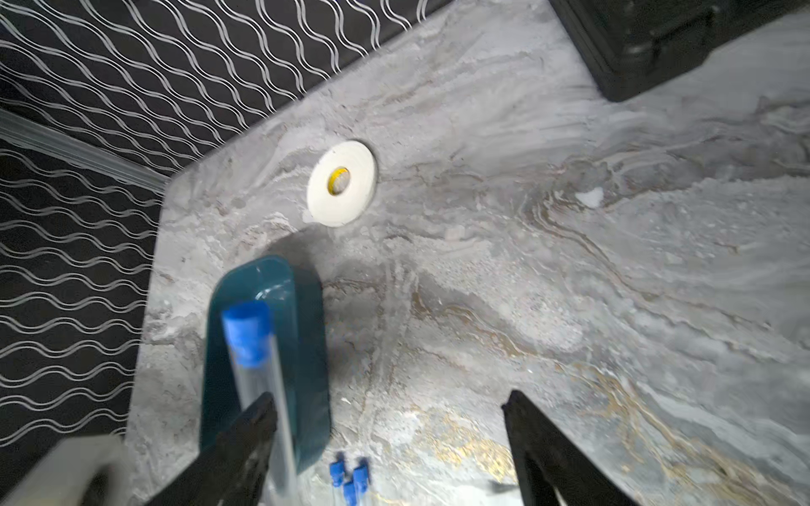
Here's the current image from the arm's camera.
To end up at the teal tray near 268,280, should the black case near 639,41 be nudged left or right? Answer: Left
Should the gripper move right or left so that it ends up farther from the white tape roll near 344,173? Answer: Right
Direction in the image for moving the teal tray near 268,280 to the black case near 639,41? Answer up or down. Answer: Up
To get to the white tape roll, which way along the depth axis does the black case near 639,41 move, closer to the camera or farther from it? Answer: Farther
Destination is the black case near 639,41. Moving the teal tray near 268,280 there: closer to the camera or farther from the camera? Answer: Closer
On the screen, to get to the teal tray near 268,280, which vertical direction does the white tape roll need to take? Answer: Down
